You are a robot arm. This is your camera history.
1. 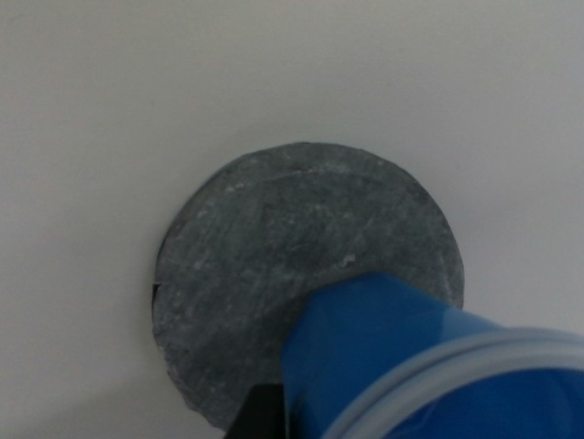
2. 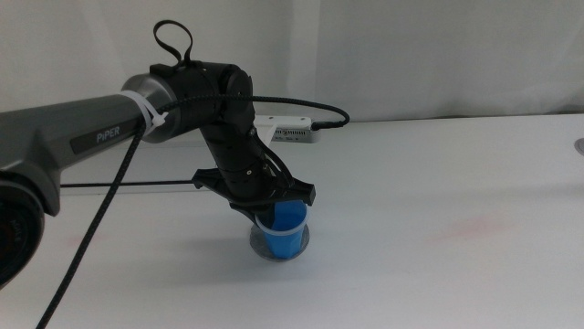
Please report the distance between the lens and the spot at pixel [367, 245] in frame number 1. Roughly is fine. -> 141 millimetres
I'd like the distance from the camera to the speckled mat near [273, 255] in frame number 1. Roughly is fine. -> 139 millimetres
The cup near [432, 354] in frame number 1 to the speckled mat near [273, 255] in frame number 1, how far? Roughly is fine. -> 50 millimetres
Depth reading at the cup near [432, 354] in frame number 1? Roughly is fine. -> 146 millimetres
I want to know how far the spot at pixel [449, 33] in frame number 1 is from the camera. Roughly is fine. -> 141 millimetres
